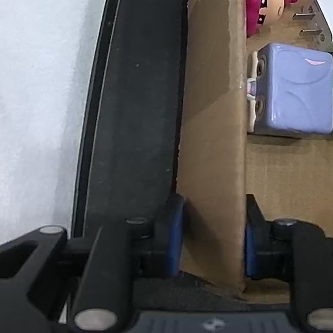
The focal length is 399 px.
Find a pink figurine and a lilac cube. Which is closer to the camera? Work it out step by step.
Pink figurine: at (265, 1), depth ~ 21.3 cm
Lilac cube: at (294, 95), depth ~ 19.0 cm
Comparison: 19.0 < 21.3
Answer: lilac cube
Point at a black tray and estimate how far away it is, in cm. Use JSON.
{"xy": [132, 52], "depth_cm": 22.5}
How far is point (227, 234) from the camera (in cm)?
12.2
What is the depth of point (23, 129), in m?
0.194
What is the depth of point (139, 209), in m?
0.200
